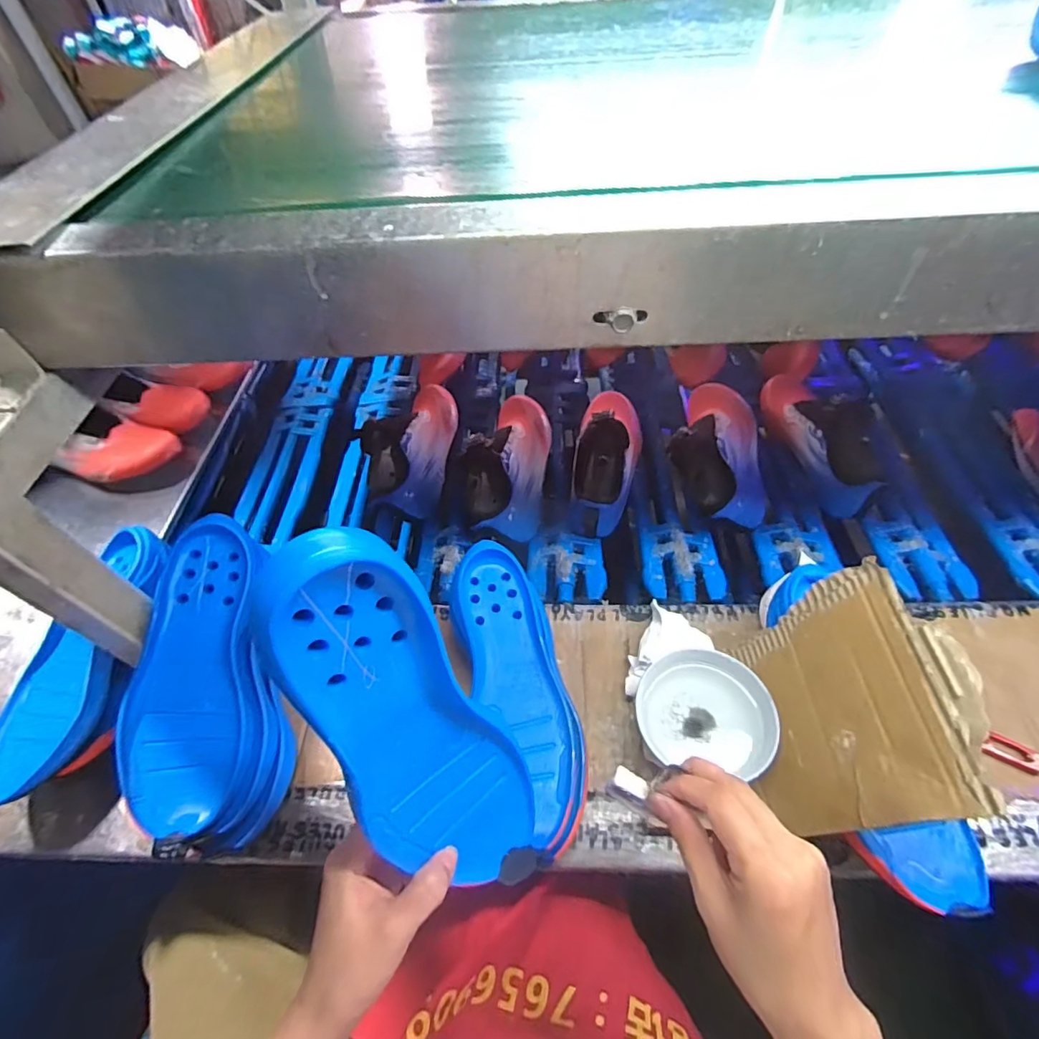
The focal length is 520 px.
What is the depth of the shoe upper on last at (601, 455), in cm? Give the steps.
Edge pixels: (622, 393), (584, 535)
Physical span across the line of sight ≈ 19.2 cm
Span in the image = √((622 − 584)² + (535 − 393)²) = 147 px
Distance from the camera = focal length × physical span / span in the image = 520 × 19.2 / 147 = 67.9 cm
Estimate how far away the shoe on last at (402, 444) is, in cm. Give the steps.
Edge pixels: (423, 386), (423, 519)
Physical span across the line of sight ≈ 18.9 cm
Span in the image = 519 − 386 = 133 px
Distance from the camera = focal length × physical span / span in the image = 520 × 18.9 / 133 = 73.9 cm
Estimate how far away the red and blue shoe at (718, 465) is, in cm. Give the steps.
Edge pixels: (716, 382), (737, 525)
Physical span across the line of sight ≈ 19.3 cm
Span in the image = √((737 − 716)² + (525 − 382)²) = 145 px
Distance from the camera = focal length × physical span / span in the image = 520 × 19.3 / 145 = 69.2 cm
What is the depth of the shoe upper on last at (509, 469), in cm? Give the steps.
Edge pixels: (524, 394), (504, 540)
Physical span across the line of sight ≈ 19.9 cm
Span in the image = √((524 − 504)² + (540 − 394)²) = 147 px
Distance from the camera = focal length × physical span / span in the image = 520 × 19.9 / 147 = 70.4 cm
